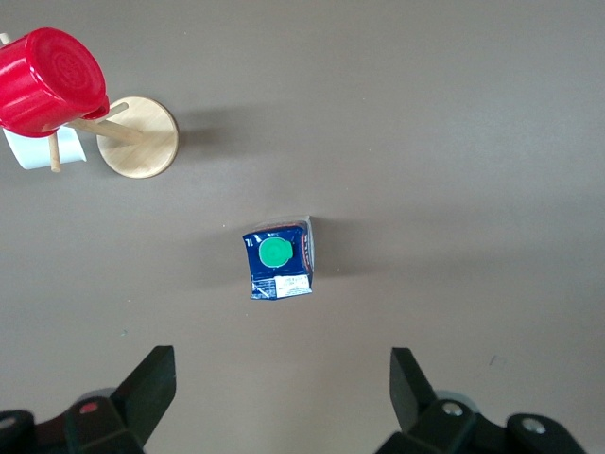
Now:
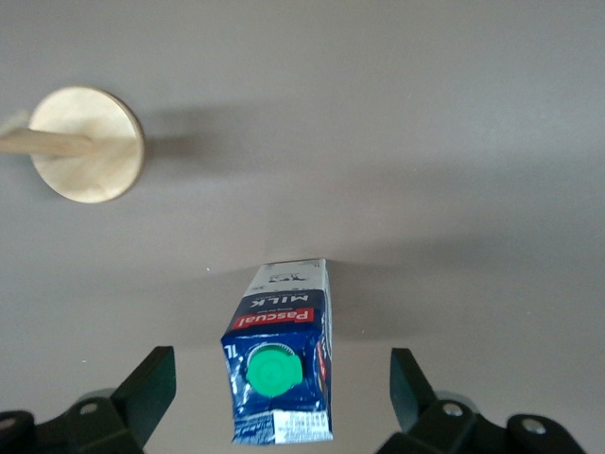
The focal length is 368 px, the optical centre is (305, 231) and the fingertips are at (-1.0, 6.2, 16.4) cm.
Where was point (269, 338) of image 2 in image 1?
[272, 235]
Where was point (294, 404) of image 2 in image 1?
[288, 272]
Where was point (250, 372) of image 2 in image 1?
[261, 252]
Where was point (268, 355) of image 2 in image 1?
[272, 241]
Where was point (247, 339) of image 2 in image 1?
[258, 235]
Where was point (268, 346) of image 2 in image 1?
[272, 238]
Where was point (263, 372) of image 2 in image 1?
[269, 251]
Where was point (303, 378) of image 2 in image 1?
[293, 256]
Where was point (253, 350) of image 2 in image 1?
[263, 241]
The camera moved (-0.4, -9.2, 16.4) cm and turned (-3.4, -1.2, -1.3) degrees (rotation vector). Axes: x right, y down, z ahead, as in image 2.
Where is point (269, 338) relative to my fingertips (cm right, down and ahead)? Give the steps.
Same point in image 1: (272, 235)
Lens distortion: small
Without the rotation = (272, 235) rotated by (3.4, 1.2, 1.3) degrees = (280, 212)
Shift in y = 212 - 338 = -126 px
Pixels from centre = 212 - 231 = -19 px
Depth = (focal length * move down - pixels from centre * move ahead) / shift = (368 * (-9.2) - (-19) * 16.4) / (-126) = (-3385.6 - (-311.6)) / (-126) = -3074 / (-126) = 24.4 cm
Right of the camera = (x - centre x) * depth / focal length = (269 - 305) * 24.4 / 368 = -2.4 cm
Down from the camera = (y - centre y) * depth / focal length = (338 - 231) * 24.4 / 368 = 7.1 cm
Offset = (right, down, depth) - fingertips = (-2.4, 7.1, 24.4) - (-1.0, 6.2, 16.4) = (-1.4, 0.9, 8.0) cm
If I closed now, would that point be between the fingertips? no
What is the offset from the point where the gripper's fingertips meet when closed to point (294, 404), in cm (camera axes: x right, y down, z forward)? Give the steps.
Same point in image 1: (288, 272)
Lens distortion: small
Without the rotation = (288, 272) rotated by (3.4, 1.2, 1.3) degrees = (295, 250)
Shift in y = 250 - 404 = -154 px
Pixels from centre = 250 - 231 = 19 px
Depth = (focal length * move down - pixels from centre * move ahead) / shift = (368 * (-9.2) - 19 * 16.4) / (-154) = (-3385.6 - 311.6) / (-154) = -3697.2 / (-154) = 24.0 cm
Right of the camera = (x - centre x) * depth / focal length = (294 - 305) * 24.0 / 368 = -0.7 cm
Down from the camera = (y - centre y) * depth / focal length = (404 - 231) * 24.0 / 368 = 11.3 cm
Offset = (right, down, depth) - fingertips = (-0.7, 11.3, 24.0) - (-1.0, 6.2, 16.4) = (0.3, 5.1, 7.6) cm
If I closed now, would that point be between the fingertips? no
